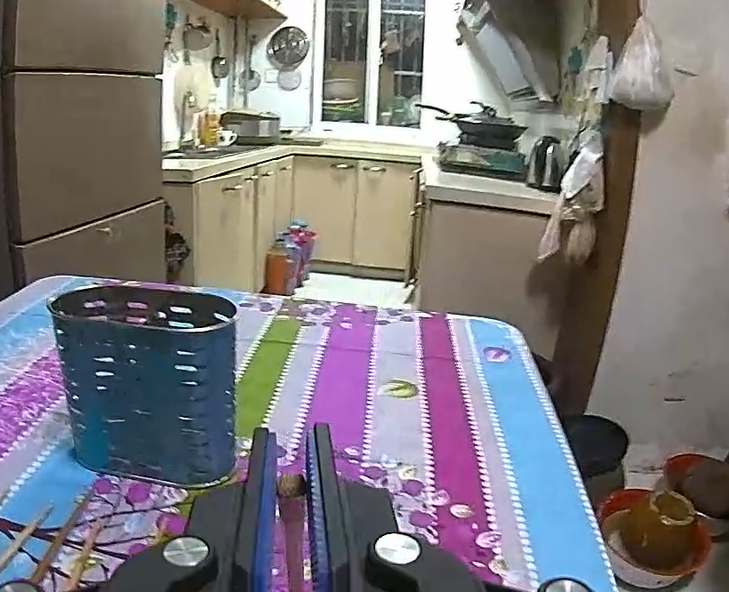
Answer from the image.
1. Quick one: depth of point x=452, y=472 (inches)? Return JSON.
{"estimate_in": 18.0}
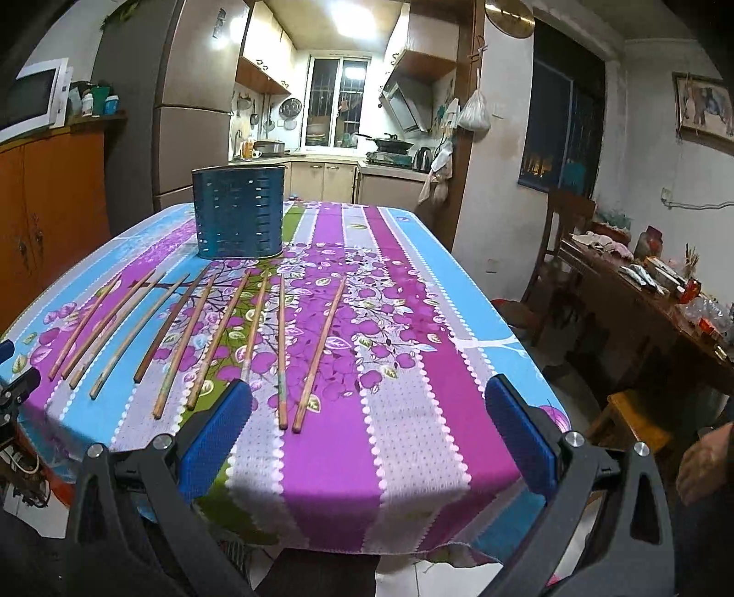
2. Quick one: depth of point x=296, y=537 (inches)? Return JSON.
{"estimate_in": 5.5}
